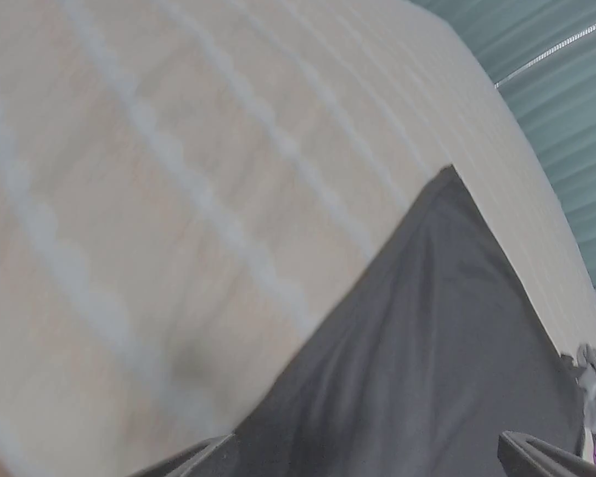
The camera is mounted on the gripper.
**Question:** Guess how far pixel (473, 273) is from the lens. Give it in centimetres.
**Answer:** about 26.5 cm

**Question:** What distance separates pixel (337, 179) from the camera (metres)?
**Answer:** about 0.221 m

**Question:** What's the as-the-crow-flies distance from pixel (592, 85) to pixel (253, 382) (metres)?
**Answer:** about 1.726 m

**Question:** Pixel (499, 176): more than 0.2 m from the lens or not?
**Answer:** yes

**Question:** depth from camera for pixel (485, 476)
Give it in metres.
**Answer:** about 0.165 m

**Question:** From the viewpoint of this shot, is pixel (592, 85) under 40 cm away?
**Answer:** no

